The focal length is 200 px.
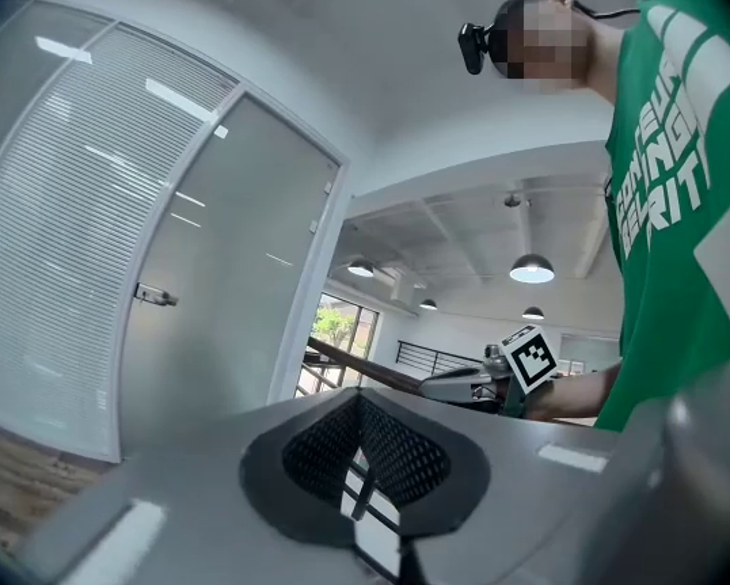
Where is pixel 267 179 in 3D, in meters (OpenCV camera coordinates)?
(-0.530, -0.619, 0.974)

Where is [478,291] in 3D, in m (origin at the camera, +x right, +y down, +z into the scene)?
(2.789, -0.028, 4.691)

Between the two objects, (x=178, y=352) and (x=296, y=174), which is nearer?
(x=178, y=352)

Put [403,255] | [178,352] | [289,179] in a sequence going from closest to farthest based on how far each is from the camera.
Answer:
[178,352] < [289,179] < [403,255]

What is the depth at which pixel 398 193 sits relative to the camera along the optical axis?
123.6 cm

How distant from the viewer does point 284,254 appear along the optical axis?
108.3cm

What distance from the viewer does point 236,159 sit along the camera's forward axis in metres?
0.842

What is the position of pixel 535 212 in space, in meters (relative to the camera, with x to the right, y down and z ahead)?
(2.414, -1.123, 2.310)

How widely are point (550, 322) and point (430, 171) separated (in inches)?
182.10

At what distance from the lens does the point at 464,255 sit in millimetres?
3737

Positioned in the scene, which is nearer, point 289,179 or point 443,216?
point 289,179

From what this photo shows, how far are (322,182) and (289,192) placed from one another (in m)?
0.242

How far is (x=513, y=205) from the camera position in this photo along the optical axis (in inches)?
68.12

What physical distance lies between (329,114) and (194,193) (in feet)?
3.433

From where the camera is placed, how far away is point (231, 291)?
911 millimetres

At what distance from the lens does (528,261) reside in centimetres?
173.5

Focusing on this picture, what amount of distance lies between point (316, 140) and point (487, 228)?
292.6 cm

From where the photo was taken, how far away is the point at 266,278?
103.1 cm

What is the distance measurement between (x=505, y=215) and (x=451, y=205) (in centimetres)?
82.6

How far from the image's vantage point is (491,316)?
169.79 inches

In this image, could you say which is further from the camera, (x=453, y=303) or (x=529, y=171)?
(x=453, y=303)

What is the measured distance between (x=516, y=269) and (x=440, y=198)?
1.452 meters

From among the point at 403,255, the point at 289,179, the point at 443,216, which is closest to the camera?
the point at 289,179
